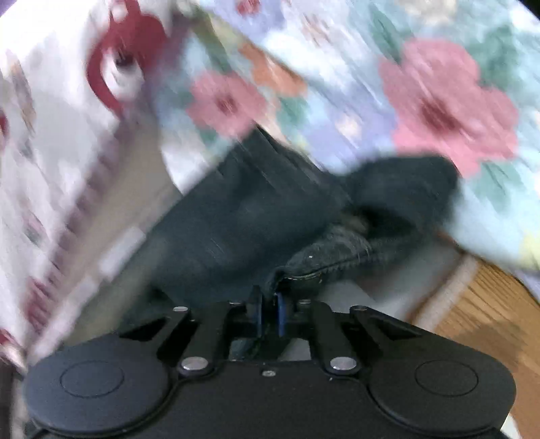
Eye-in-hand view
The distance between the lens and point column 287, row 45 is 27 centimetres.
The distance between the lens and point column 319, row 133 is 31 centimetres.
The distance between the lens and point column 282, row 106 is 36 centimetres.
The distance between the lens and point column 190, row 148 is 47 centimetres.
